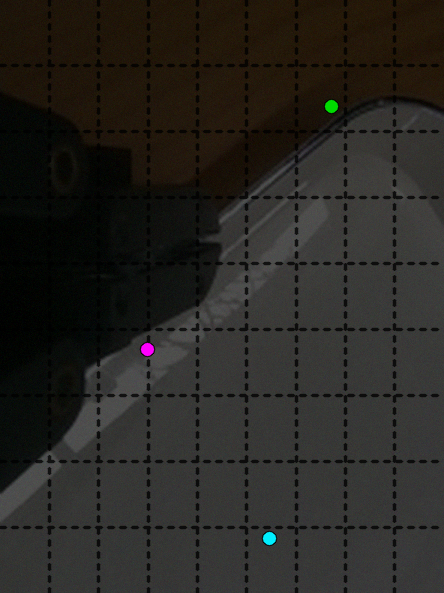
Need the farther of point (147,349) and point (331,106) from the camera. point (331,106)
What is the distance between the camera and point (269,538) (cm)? 13.7 cm
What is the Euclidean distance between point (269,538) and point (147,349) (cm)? 4.6 cm
